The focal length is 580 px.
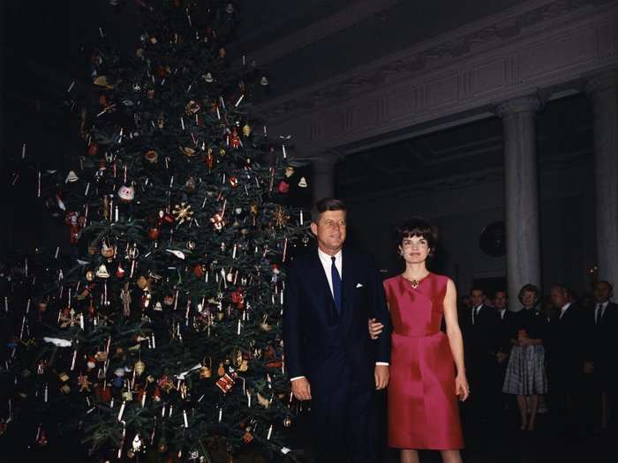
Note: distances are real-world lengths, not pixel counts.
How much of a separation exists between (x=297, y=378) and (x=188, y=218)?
1859 mm

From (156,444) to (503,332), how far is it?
18.6ft

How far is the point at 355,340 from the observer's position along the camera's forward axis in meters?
3.36

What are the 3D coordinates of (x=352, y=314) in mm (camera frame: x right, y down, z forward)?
(256, 487, 3420)

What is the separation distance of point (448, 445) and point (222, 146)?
291 cm

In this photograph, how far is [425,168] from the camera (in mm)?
17922

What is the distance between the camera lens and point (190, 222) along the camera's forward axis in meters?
4.72

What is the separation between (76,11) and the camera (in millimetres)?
10484

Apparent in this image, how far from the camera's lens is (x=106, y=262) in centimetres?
424

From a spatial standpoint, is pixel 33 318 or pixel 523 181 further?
pixel 523 181

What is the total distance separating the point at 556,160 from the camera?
52.7 ft

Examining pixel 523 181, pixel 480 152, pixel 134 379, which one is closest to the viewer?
pixel 134 379

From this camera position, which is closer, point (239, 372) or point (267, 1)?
point (239, 372)

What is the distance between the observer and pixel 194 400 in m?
4.57

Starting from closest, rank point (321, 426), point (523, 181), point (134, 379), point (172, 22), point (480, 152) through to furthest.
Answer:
point (321, 426) < point (134, 379) < point (172, 22) < point (523, 181) < point (480, 152)

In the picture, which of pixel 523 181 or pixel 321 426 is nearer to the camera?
pixel 321 426

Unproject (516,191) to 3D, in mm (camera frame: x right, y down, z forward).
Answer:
(3559, -680, 9984)

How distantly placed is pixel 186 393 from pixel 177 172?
182 cm

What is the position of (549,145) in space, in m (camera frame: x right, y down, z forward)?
(6.46, -2.30, 15.66)

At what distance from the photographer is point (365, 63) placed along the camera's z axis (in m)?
11.7

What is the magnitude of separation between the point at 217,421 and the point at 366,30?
27.0 ft

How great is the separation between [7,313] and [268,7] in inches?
282

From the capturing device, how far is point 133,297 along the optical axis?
451cm
